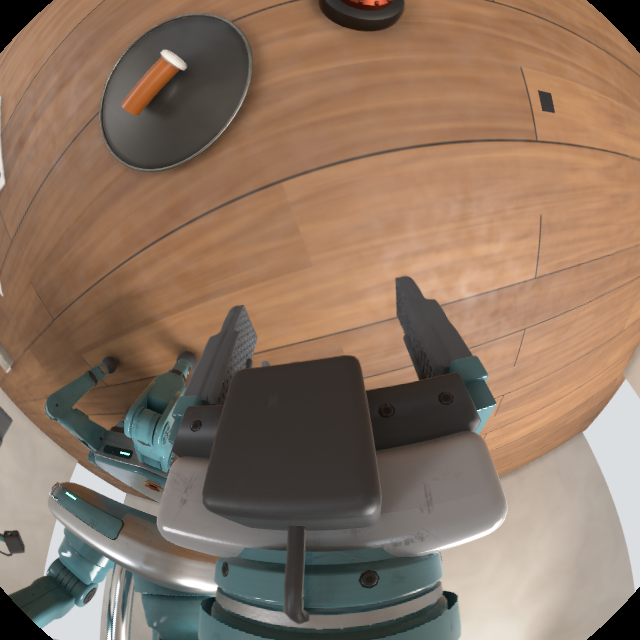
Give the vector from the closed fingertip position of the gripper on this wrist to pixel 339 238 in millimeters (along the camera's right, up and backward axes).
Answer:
(28, 114, -200)

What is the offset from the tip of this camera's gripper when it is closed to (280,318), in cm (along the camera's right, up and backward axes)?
(-7.1, -0.4, -28.4)

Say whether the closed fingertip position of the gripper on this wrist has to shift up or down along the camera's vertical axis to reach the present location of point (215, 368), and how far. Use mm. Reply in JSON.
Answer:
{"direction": "down", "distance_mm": 30}

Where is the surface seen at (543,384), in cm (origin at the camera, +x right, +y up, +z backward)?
(79.2, -22.9, -61.9)

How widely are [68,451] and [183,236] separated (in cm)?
301.4

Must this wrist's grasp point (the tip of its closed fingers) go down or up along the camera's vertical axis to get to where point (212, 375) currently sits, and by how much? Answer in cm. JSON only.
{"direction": "down", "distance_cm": 3.2}

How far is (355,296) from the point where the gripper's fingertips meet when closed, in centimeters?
26.8

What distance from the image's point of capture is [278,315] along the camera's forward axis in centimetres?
43.8

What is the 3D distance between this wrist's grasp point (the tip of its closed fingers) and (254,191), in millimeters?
252

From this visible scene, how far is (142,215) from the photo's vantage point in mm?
317

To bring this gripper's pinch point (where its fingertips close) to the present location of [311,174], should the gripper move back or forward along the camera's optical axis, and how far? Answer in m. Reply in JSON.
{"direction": "forward", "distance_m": 0.145}

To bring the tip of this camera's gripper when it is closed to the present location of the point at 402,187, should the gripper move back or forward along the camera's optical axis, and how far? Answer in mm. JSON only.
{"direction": "forward", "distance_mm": 153}

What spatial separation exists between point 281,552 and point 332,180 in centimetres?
36.3

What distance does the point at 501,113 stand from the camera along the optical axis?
0.219 m

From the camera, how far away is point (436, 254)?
14.60 inches

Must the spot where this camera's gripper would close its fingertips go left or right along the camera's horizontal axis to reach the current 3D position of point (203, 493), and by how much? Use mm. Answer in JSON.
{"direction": "left", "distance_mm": 22}

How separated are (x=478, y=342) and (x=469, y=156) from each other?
38.8 cm

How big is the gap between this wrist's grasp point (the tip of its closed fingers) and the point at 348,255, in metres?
0.239

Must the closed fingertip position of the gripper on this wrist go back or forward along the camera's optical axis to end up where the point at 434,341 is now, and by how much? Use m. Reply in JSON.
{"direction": "back", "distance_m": 0.062}

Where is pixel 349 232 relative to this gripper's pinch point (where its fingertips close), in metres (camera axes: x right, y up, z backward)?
(0.042, 0.122, -0.195)
